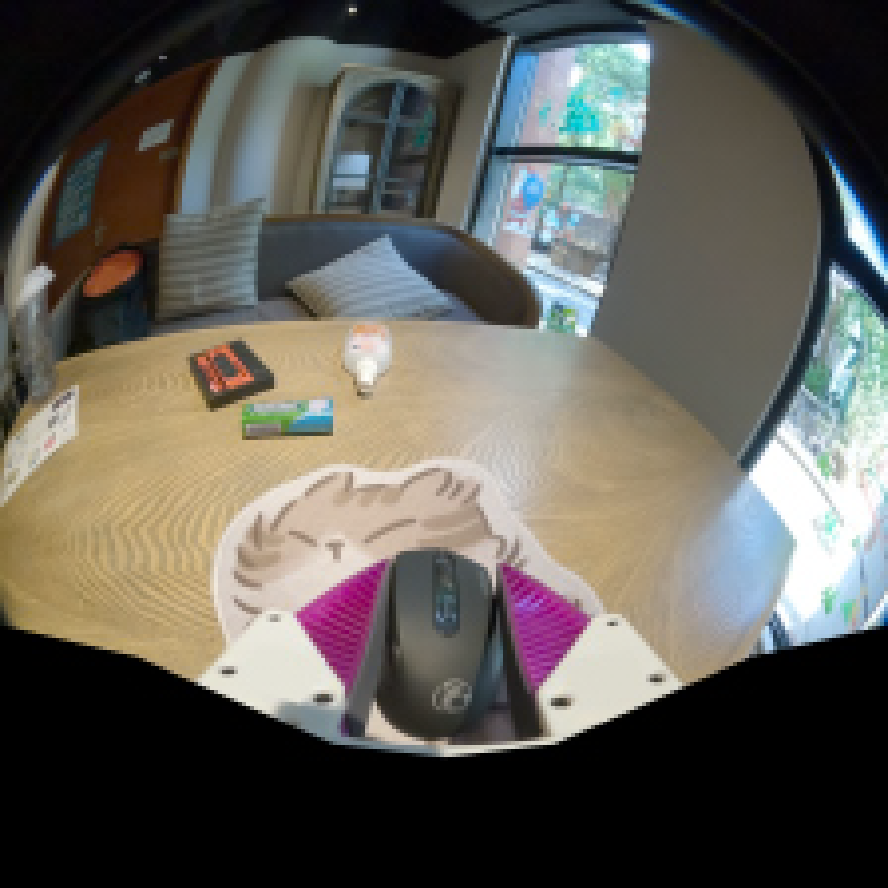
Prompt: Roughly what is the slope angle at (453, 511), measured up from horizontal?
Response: 1°

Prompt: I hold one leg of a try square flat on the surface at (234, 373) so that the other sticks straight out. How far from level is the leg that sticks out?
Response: 89°

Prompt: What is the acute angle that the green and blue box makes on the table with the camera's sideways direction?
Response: 18°

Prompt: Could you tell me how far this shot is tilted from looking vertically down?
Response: 51°

